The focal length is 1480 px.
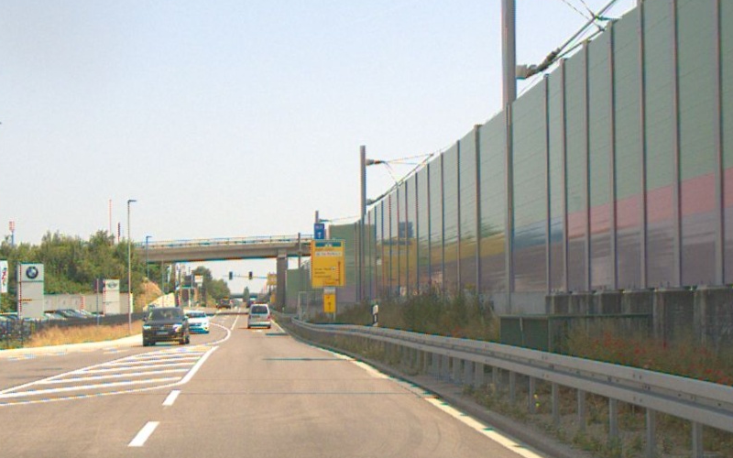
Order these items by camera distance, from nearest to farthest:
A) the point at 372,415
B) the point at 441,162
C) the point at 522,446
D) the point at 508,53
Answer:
the point at 522,446, the point at 372,415, the point at 508,53, the point at 441,162

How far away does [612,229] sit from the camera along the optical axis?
27.0 meters

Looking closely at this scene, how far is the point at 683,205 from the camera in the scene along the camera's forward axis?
22758 mm

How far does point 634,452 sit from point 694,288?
9485mm

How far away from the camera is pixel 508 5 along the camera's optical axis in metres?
38.0

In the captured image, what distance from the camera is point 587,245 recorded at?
28689mm

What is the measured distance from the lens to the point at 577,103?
29756mm

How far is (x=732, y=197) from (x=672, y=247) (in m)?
2.92

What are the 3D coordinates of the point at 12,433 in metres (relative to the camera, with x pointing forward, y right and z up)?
(16.19, -3.93, -2.17)

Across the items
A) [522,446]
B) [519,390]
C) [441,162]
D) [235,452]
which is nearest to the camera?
[235,452]

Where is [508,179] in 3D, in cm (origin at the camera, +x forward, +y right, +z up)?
(3761, 358, 120)

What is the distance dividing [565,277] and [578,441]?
54.4ft

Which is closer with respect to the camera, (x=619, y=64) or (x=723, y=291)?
(x=723, y=291)

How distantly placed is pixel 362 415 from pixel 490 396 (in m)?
3.22

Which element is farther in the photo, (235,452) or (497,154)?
(497,154)

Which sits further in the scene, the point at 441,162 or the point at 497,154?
the point at 441,162

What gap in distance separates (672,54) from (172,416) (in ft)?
32.0

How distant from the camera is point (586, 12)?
37576 millimetres

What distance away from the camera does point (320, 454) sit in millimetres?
13690

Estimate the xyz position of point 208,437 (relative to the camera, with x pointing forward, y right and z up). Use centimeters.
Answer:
(1560, -168, -211)

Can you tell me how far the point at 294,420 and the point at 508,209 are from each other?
20.2 metres

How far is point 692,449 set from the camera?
14223mm

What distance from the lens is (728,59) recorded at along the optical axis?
809 inches
